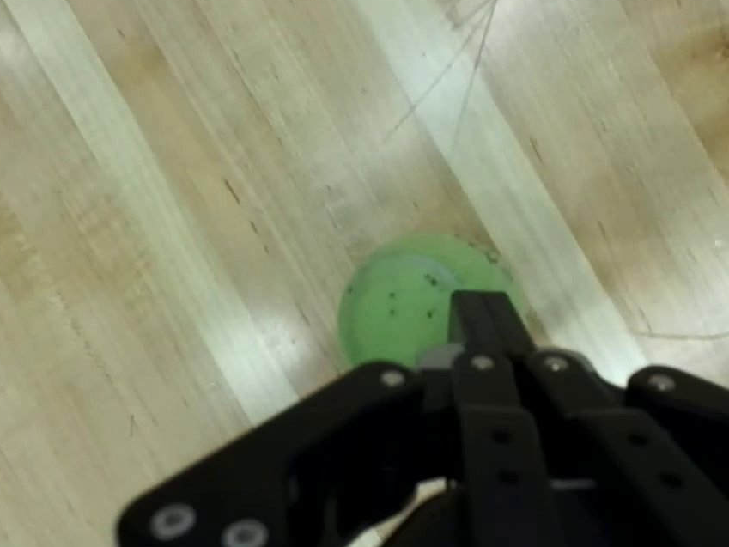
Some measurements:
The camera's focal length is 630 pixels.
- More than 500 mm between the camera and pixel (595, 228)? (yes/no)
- no
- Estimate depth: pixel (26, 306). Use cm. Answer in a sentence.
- Pixel (26, 306) is at a depth of 31.2 cm.
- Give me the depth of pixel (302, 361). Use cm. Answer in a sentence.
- Pixel (302, 361) lies at roughly 27.7 cm from the camera.
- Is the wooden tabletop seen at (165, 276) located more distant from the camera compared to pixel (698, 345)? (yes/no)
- yes
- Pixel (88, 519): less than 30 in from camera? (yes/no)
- yes
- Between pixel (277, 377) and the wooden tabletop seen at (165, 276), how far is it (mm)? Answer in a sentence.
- The wooden tabletop seen at (165, 276) and pixel (277, 377) are 69 mm apart.
